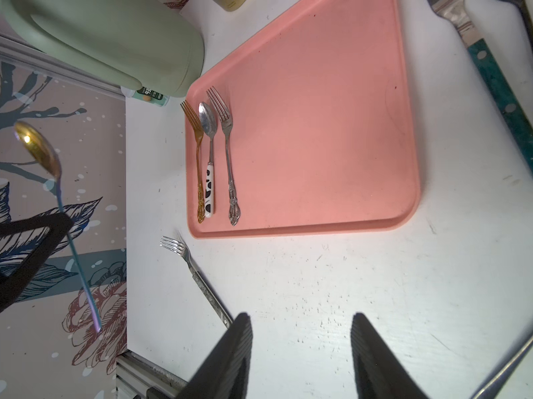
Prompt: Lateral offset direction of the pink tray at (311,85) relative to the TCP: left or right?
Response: right

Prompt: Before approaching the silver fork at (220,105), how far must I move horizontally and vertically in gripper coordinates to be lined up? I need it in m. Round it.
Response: 0.14 m left / 0.05 m up

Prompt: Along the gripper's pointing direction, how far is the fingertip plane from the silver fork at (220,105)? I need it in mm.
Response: 334 mm

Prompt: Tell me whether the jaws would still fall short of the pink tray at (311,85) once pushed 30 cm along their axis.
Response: no

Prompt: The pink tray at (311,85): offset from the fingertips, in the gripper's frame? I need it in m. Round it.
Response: 0.01 m right / 0.08 m up / 0.24 m forward

